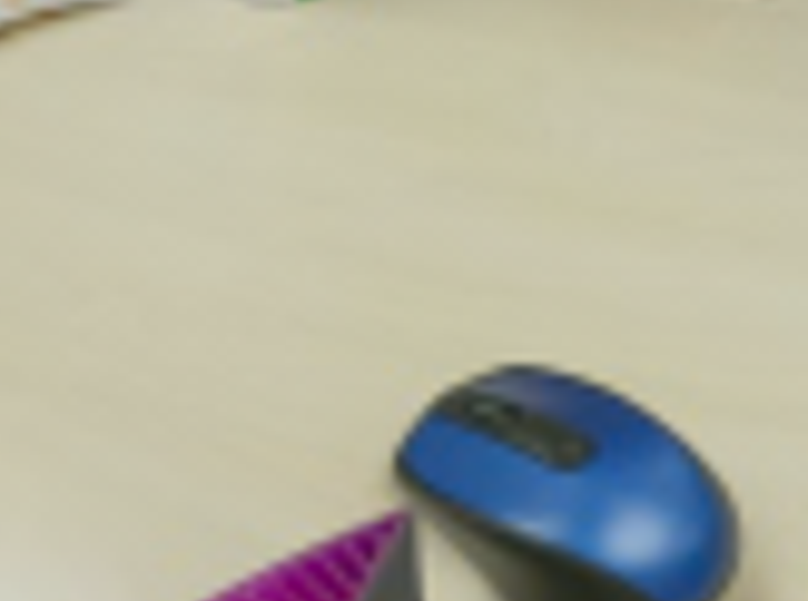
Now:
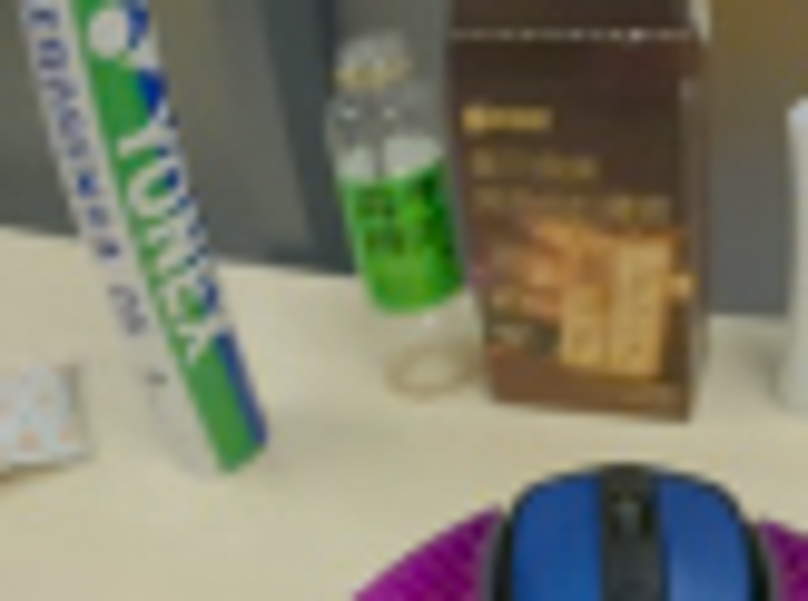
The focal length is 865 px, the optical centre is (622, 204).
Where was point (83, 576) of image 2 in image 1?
[132, 95]
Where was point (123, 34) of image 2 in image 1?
out of view
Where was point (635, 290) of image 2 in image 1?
out of view
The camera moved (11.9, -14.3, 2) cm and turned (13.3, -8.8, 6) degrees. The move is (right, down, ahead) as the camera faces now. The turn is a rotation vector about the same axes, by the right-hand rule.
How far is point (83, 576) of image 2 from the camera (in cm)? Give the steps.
Same point in image 1: (132, 95)
Lens distortion: too large to triangulate
Depth by eye ≈ 36.3 cm
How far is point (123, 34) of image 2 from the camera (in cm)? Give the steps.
Same point in image 1: out of view, so can't triangulate
Depth by eye ≈ 34.3 cm
